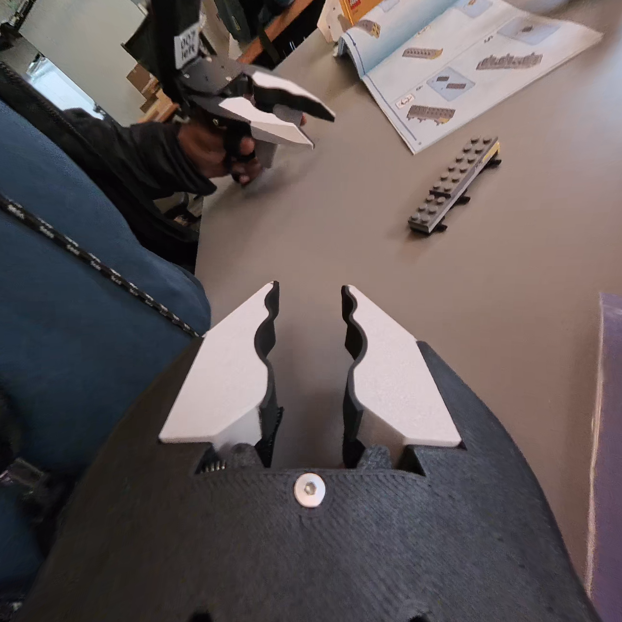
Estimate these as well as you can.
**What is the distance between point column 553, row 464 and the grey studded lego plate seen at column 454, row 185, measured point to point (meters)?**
around 0.158 m

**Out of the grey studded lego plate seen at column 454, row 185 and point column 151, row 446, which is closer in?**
point column 151, row 446

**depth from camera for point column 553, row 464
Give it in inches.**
around 4.1 in

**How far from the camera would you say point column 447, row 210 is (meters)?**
around 0.177 m

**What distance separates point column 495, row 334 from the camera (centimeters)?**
around 13.4 cm

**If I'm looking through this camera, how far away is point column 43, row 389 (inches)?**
around 6.1 in

